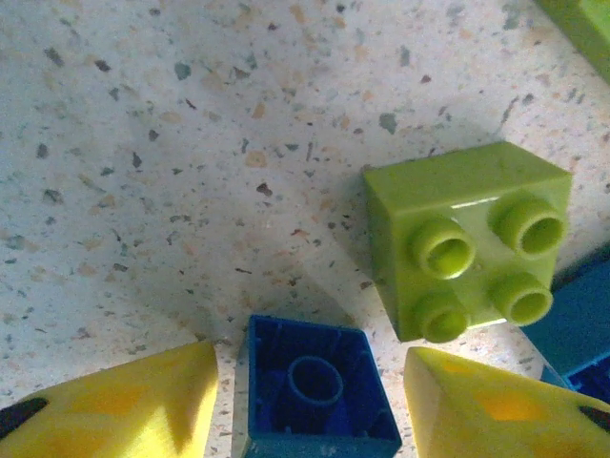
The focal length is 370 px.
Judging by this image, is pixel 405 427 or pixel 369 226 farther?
pixel 405 427

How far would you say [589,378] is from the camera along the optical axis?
0.304 ft

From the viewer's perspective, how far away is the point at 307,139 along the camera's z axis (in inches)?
2.83

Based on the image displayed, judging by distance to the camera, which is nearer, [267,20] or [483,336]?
[267,20]

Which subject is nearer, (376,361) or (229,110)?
(229,110)

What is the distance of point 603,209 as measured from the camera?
0.089 meters

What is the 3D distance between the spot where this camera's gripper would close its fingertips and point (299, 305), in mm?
15

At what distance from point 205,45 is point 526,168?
6.0cm

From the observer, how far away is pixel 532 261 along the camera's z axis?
6.9 centimetres

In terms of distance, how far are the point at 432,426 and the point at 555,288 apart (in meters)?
0.054

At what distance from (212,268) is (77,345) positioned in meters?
0.041

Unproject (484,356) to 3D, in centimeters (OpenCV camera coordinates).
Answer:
(5.5, 3.9, 11.2)

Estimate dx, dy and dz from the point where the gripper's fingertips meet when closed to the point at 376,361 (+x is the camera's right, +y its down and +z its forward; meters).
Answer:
(0.020, 0.004, 0.014)

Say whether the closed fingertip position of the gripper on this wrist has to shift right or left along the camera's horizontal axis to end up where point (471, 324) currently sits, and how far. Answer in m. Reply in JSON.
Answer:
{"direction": "right", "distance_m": 0.032}

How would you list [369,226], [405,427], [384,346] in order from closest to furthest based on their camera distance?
[369,226]
[384,346]
[405,427]

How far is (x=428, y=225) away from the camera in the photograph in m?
0.061

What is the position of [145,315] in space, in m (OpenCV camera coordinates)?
(-0.038, 0.021, 0.089)

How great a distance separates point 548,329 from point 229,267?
79mm

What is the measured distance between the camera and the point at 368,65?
2.60 inches

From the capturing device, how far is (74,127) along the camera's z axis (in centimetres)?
6.6

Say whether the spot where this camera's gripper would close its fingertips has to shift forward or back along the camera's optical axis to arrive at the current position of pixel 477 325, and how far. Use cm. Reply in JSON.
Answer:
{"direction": "back", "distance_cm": 1.8}

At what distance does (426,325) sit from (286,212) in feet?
0.117

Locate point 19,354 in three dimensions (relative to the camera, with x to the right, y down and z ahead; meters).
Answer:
(-0.070, 0.031, 0.091)

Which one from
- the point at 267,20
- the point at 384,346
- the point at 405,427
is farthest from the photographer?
the point at 405,427

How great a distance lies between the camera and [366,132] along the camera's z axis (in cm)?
7.2

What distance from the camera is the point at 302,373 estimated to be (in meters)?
0.086

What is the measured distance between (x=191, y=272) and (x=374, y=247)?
0.136ft
